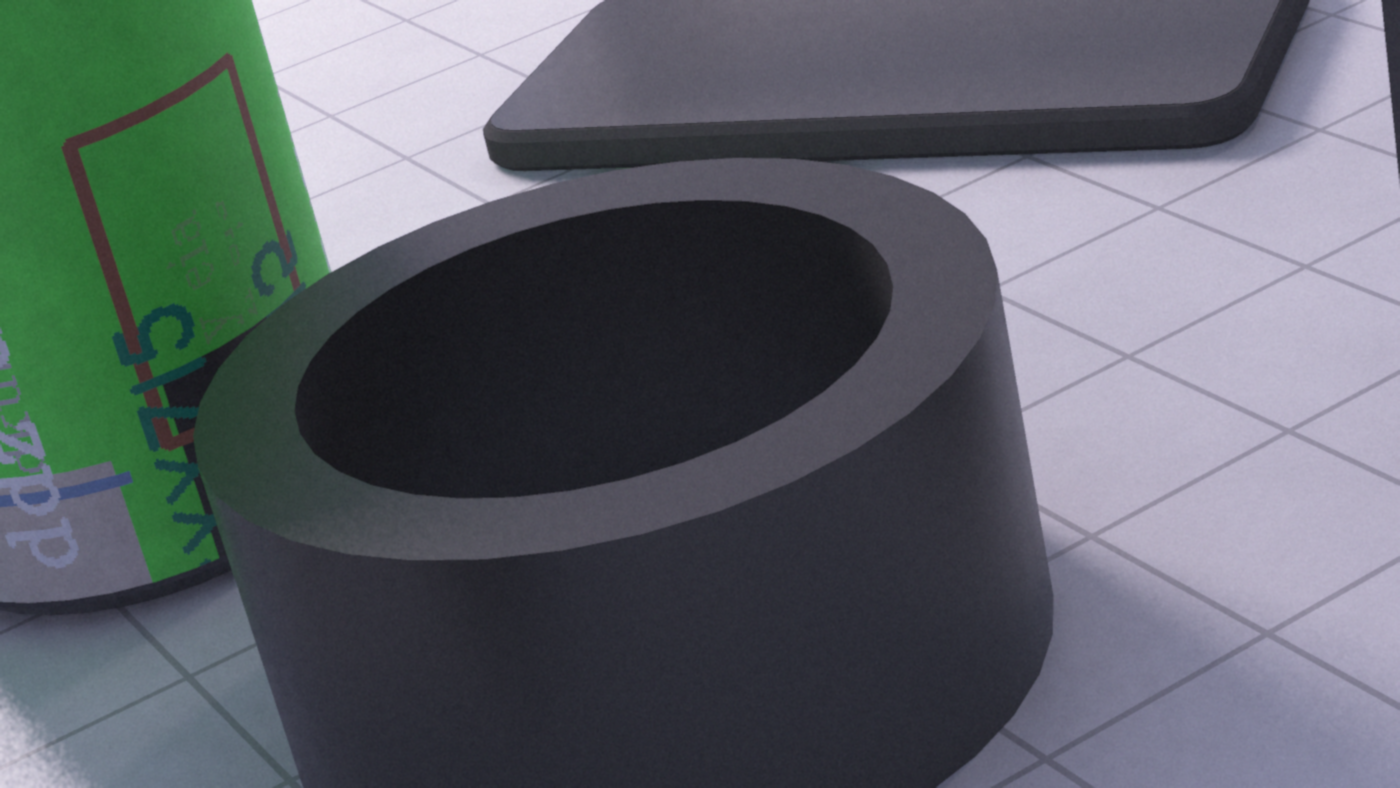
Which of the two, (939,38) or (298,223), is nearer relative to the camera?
(298,223)

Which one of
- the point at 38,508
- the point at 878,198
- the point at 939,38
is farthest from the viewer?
the point at 939,38

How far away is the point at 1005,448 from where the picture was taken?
0.350 metres

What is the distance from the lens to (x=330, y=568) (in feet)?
1.081

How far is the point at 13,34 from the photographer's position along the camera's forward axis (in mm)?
382

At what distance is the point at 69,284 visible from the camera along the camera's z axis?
1.304 ft

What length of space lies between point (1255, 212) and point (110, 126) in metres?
0.182

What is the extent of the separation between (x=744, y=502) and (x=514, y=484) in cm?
9.5

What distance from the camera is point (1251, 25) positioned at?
50.8 cm

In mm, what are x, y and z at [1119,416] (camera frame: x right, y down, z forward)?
(60, 3, 415)

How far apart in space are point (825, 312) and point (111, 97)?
10.0 cm

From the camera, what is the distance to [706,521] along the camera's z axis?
31.8cm

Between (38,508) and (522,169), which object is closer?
(38,508)

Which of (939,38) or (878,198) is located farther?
(939,38)

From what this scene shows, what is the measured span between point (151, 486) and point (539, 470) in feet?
0.182

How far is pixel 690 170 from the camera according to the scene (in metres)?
0.401

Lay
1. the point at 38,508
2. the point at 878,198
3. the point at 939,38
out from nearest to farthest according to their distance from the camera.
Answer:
the point at 878,198 → the point at 38,508 → the point at 939,38

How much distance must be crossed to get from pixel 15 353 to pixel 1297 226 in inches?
7.75

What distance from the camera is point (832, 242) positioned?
0.380 meters

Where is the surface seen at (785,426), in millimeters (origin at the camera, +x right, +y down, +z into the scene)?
(10, 4, 331)

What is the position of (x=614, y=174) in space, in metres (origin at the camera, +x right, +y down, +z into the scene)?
(-0.012, -0.031, 0.405)

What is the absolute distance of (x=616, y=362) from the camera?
40.6 centimetres

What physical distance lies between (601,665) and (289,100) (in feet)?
0.973
